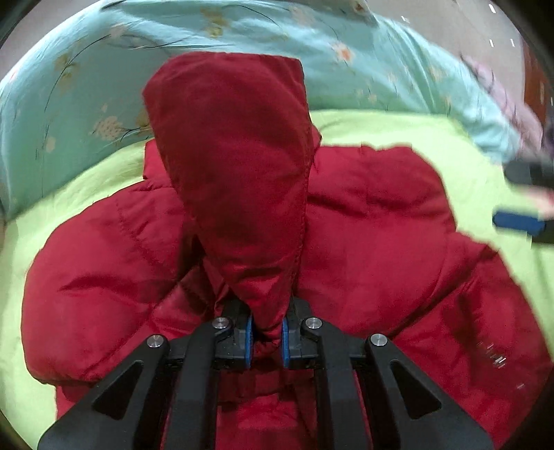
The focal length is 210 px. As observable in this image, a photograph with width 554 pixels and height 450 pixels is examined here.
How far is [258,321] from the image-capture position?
0.08 meters

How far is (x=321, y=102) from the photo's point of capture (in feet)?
1.18

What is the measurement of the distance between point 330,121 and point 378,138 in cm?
9.8

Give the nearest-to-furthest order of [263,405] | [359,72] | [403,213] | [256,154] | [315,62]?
[256,154] → [263,405] → [403,213] → [315,62] → [359,72]

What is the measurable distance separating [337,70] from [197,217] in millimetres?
429

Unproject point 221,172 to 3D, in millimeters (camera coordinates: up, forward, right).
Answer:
(17, 63, -14)

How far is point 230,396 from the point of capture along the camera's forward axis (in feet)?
0.29

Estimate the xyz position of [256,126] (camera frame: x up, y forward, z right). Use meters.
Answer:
(0.032, 0.064, -0.003)

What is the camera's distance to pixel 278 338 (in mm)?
85

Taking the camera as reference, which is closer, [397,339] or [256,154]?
[256,154]

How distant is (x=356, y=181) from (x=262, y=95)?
0.14m

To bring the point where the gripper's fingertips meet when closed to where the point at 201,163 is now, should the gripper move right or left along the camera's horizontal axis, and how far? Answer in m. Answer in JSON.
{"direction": "left", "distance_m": 0.020}

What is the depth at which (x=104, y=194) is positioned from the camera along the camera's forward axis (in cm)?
27.7

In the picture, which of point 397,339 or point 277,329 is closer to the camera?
point 277,329

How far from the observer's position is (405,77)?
371 mm

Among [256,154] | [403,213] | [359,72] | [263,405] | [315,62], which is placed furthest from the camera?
[359,72]

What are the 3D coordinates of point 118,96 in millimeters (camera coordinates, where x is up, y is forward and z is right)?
(213, 238, -243)

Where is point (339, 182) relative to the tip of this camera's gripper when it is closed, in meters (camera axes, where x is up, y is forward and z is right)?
(0.072, 0.044, 0.063)

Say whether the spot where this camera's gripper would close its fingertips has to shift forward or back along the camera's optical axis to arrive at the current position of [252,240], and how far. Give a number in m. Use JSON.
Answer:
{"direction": "back", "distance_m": 0.056}

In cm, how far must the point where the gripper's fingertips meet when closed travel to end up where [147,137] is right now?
33.4

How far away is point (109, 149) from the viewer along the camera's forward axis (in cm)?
29.0

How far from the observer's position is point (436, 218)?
0.495 ft

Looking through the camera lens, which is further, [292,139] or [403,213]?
[403,213]

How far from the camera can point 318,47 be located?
0.29 metres

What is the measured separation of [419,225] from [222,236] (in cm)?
16.5

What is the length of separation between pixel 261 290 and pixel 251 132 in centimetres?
5.6

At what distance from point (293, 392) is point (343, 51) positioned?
0.53 metres
